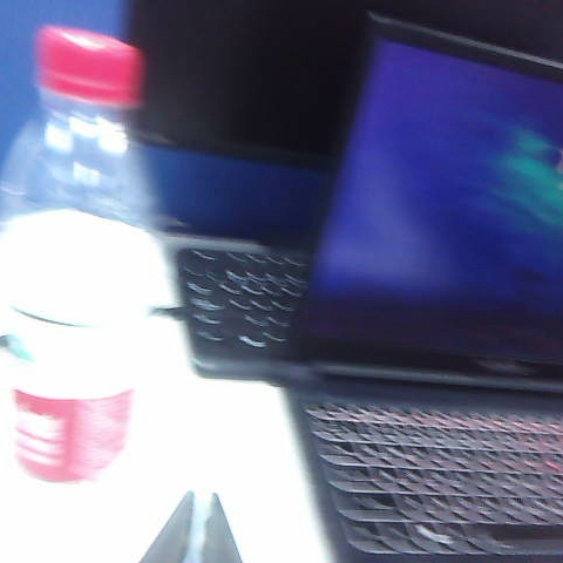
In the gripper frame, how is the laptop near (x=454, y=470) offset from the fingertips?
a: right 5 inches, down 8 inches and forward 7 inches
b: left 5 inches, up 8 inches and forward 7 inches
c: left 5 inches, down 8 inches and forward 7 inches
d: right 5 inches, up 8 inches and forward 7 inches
a
